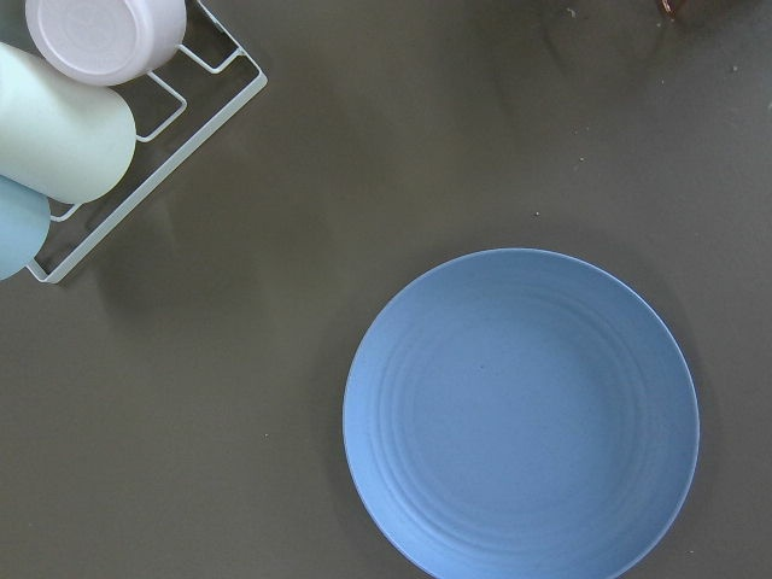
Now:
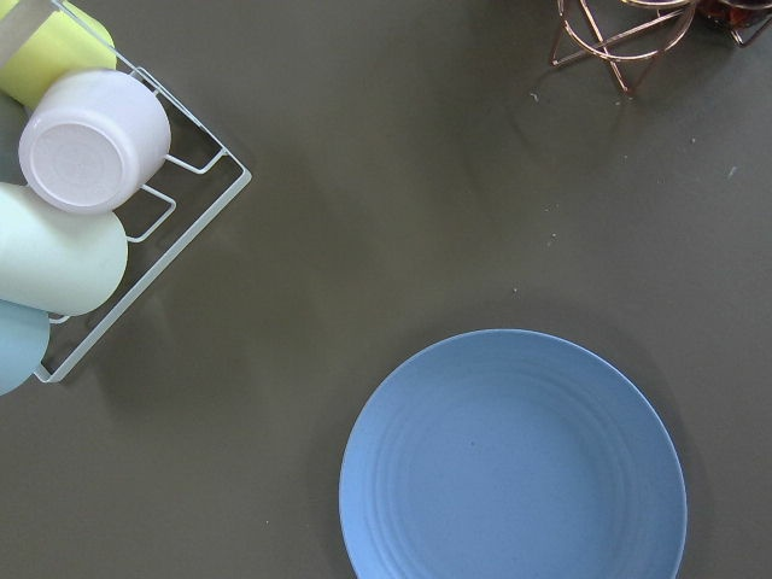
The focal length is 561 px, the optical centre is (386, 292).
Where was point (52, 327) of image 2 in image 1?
[51, 224]
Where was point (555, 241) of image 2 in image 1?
[582, 165]
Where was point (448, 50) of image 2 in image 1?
out of view
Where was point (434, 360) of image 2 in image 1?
[449, 278]
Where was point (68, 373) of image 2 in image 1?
[65, 275]
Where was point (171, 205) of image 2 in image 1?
[182, 104]
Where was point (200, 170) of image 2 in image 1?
[214, 69]
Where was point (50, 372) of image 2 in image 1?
[46, 272]
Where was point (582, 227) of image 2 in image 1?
[611, 152]
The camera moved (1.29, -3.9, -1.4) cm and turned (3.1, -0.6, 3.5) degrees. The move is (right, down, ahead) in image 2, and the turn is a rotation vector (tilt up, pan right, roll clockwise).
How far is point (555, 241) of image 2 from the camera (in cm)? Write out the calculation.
In image 1: (582, 165)
Lens distortion: small
Without the rotation = (582, 165) rotated by (-3.1, 0.6, -3.5) degrees = (579, 184)
Shift in y = 184 − 241 = -57 px
Pixels from centre = 184 − 292 = -108 px
Depth = (focal length × move down − pixels from centre × move ahead) / shift = (561 × (-3.9) − (-108) × (-1.4)) / (-57) = (-2187.9 − 151.2) / (-57) = -2339.1 / (-57) = 41.0 cm
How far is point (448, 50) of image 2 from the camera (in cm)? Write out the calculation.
In image 1: out of view, so can't triangulate
Depth ≈ 43.5 cm
